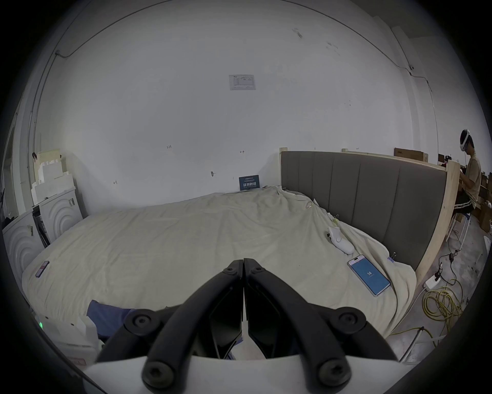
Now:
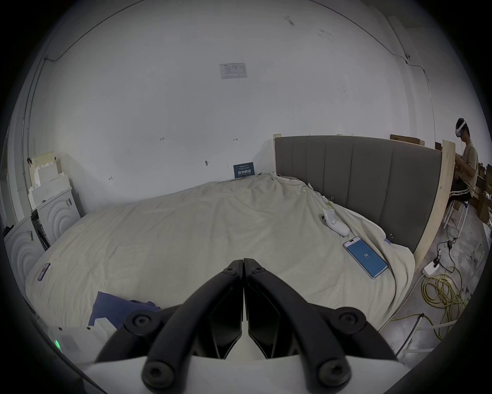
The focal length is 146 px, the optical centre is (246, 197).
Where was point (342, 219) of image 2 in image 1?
[347, 237]
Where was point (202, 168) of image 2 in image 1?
[207, 179]
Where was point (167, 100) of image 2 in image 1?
[176, 108]
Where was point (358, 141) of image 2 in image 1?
[366, 160]
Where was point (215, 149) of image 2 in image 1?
[221, 160]
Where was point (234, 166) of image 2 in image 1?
[240, 178]
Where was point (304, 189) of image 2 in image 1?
[309, 205]
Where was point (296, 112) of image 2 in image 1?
[302, 126]
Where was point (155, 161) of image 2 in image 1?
[161, 169]
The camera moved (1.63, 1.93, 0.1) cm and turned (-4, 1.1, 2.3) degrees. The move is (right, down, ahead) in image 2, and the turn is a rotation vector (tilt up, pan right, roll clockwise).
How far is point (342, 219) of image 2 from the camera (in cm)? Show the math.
Match in image 1: (347, 237)
Lens distortion: too large to triangulate
Depth by eye: about 44.5 cm
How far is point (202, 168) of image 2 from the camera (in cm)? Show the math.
Match in image 1: (207, 179)
Lens distortion: small
With the camera's turn undone = (207, 179) rotated by (4, -1.1, -2.3) degrees = (203, 170)
Disparity in y = 170 - 168 = 2 px, too small to triangulate
Depth by eye: about 116.8 cm
